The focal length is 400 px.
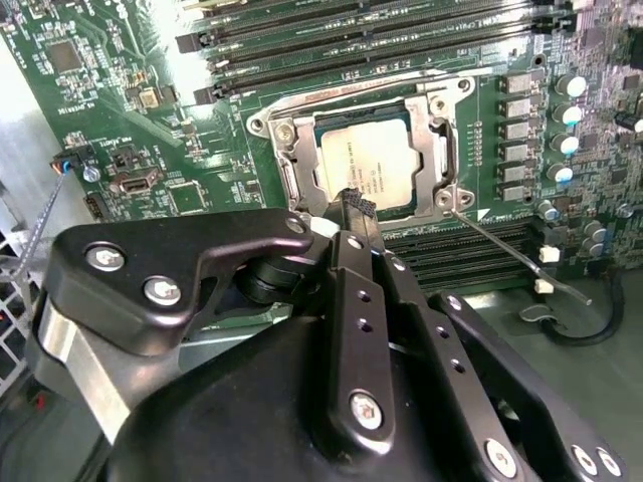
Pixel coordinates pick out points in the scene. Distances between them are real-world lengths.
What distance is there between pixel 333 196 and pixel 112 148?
109 millimetres

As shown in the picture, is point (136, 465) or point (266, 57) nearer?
point (136, 465)

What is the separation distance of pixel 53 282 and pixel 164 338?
0.022 metres

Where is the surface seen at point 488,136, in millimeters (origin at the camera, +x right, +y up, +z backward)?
(79, 48, -185)

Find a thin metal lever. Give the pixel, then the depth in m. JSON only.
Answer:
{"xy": [522, 256], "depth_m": 0.206}

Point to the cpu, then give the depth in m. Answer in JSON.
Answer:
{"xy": [368, 169], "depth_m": 0.185}

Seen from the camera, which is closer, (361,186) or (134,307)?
(134,307)

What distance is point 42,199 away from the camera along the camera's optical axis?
219mm

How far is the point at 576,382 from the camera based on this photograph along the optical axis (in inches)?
7.12

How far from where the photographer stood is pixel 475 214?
20.6 centimetres

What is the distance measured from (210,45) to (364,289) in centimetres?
12.1

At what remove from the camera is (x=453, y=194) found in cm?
19.5

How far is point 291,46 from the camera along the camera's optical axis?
164 mm

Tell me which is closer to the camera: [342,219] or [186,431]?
[186,431]

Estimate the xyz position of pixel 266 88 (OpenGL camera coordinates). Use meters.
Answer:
(-0.023, 0.065, -0.174)

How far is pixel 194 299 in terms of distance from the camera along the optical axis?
75mm

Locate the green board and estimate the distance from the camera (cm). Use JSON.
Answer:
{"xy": [151, 151], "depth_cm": 19.1}

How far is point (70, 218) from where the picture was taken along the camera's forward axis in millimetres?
226

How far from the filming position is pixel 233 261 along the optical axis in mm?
97

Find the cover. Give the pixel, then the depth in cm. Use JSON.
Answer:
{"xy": [434, 151], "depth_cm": 18.0}

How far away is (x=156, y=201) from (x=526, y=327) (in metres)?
0.207
